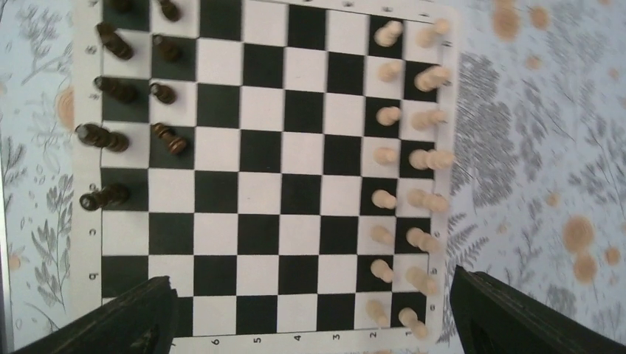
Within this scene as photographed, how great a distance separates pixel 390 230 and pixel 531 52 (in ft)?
0.77

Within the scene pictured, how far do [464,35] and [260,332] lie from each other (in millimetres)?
344

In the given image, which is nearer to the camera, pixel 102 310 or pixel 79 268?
pixel 102 310

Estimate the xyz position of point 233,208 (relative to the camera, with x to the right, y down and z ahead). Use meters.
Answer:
(-0.071, 0.025, 0.278)

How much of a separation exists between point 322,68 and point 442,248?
0.21m

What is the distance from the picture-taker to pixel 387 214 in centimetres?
30.4

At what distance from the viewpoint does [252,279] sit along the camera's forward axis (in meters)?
0.28

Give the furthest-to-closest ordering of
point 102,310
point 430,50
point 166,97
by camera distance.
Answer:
point 430,50, point 166,97, point 102,310

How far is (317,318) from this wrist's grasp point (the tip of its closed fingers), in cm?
22.4

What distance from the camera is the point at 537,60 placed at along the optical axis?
0.32 meters

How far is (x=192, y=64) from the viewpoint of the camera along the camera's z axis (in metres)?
0.27

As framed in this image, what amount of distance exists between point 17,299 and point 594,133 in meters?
0.57

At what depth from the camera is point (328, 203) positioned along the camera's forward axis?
29.3 centimetres

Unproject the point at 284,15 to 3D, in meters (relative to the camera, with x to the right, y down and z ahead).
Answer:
(-0.026, -0.144, 0.276)

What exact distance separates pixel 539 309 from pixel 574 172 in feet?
1.18

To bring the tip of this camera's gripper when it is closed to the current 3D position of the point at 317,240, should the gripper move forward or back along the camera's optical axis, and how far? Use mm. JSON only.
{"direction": "forward", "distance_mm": 198}

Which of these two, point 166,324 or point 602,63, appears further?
point 602,63

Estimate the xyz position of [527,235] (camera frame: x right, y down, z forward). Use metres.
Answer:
(0.226, 0.060, 0.334)

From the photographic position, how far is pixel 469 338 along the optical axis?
9.1 centimetres

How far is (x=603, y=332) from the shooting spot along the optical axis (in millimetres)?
359

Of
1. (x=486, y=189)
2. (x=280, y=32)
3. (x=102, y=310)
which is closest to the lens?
(x=102, y=310)

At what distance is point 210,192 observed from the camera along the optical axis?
274mm

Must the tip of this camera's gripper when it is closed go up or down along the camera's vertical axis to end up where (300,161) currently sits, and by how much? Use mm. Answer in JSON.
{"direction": "up", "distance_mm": 51}

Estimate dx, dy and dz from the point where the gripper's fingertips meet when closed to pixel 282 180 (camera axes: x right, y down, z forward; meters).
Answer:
(-0.031, -0.033, 0.189)

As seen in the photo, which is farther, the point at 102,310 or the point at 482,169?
the point at 482,169

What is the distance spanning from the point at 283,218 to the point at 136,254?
12.7 centimetres

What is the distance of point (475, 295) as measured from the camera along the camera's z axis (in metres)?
0.09
